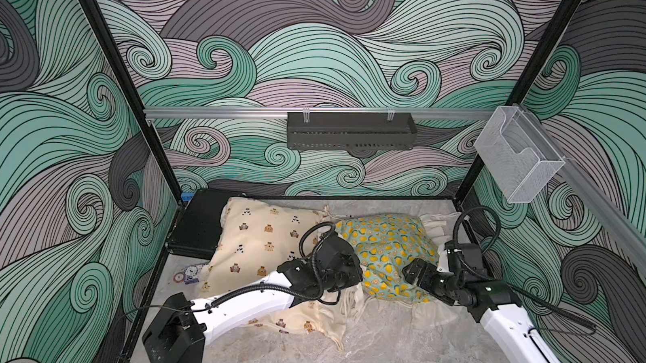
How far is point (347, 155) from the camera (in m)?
1.139
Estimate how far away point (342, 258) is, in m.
0.600
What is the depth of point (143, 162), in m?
1.014
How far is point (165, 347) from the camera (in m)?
0.454
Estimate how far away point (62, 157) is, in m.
0.678
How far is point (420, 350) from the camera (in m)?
0.841
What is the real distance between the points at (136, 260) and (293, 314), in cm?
55.6
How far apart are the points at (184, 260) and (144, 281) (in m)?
0.150
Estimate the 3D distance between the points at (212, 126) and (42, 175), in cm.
52.6
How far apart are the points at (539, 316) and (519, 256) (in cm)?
18.5
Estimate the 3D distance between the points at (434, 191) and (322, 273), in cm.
88.1
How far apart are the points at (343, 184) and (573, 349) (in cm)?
87.1
